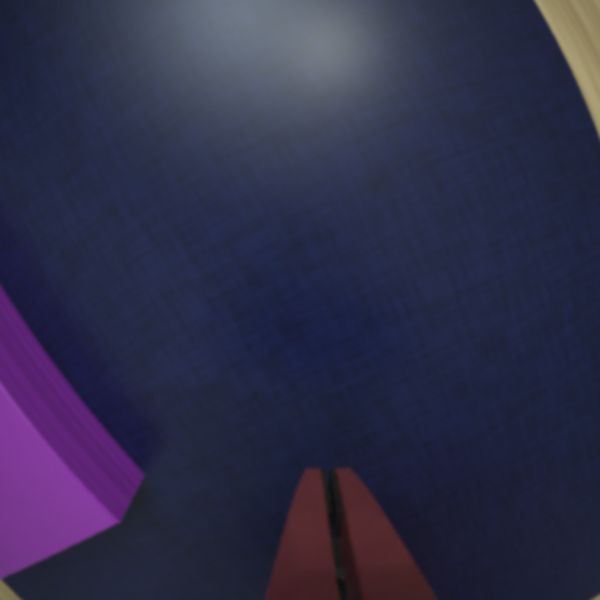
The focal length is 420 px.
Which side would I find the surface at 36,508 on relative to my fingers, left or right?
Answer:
left
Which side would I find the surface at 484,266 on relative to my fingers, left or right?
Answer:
right
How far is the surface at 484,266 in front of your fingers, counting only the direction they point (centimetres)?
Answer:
3.9 cm
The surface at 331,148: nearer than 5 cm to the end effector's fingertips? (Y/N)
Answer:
N
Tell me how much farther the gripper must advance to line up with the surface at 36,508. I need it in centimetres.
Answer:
1.1 cm
